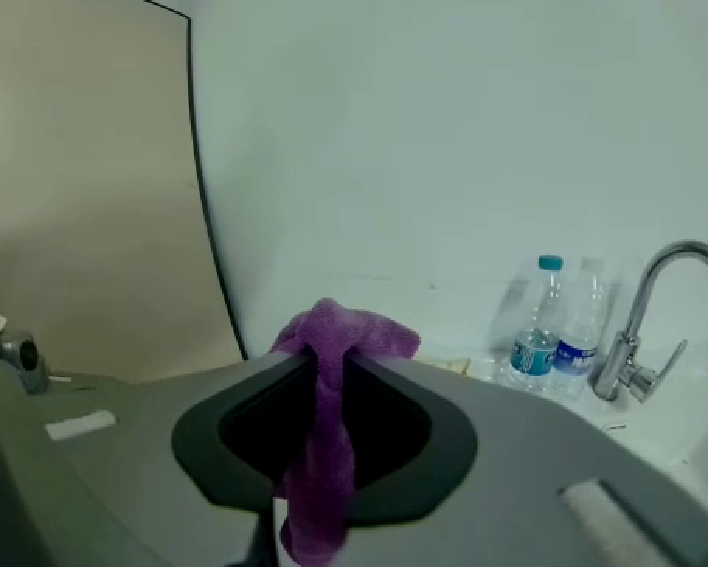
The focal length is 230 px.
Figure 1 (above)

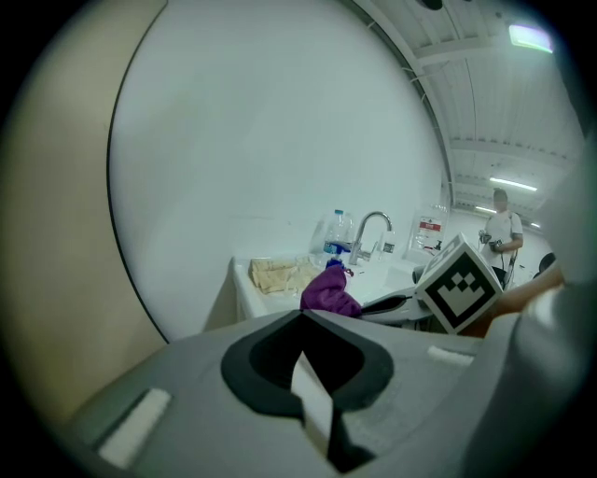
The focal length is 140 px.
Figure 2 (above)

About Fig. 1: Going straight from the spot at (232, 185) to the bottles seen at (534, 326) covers 26.1 inches.
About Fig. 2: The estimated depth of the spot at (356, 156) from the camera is 22.5 inches.
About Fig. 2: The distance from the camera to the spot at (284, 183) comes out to 17.1 inches.
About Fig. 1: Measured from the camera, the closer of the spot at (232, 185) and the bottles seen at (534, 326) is the bottles seen at (534, 326).
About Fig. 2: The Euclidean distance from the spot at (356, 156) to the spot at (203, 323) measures 36.3 inches.
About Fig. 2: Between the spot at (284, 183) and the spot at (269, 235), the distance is 7.0 inches.
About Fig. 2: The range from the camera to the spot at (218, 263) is 15.2 inches.
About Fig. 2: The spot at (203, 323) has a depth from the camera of 15.4 inches.
